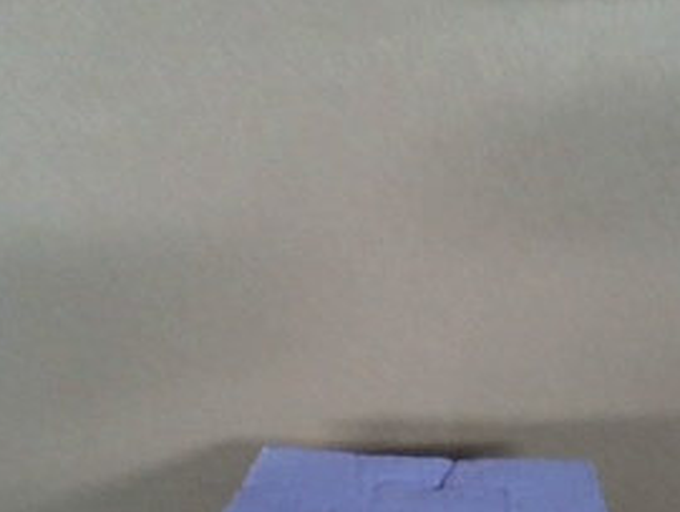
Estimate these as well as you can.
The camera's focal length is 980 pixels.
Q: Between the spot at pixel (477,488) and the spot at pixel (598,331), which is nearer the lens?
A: The spot at pixel (477,488).
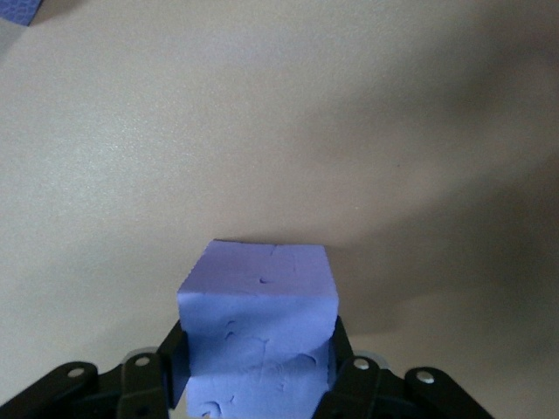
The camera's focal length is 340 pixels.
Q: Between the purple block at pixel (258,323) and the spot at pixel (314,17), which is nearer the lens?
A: The purple block at pixel (258,323).
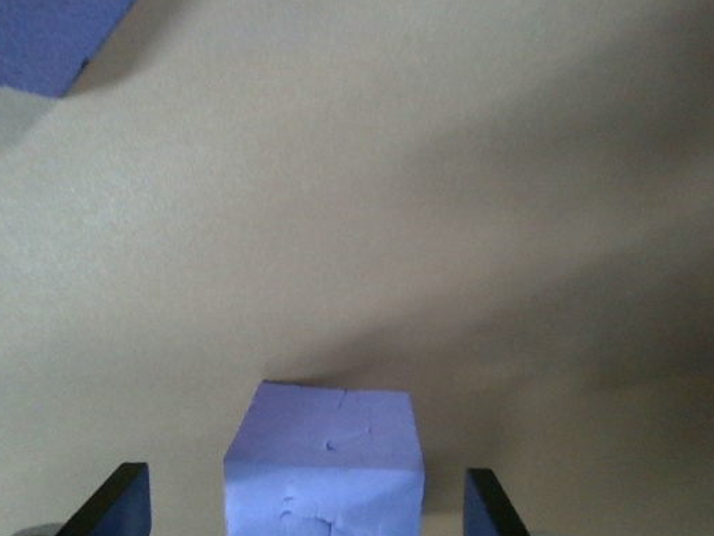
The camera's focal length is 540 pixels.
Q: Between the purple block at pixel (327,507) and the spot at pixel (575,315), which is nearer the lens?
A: The purple block at pixel (327,507).
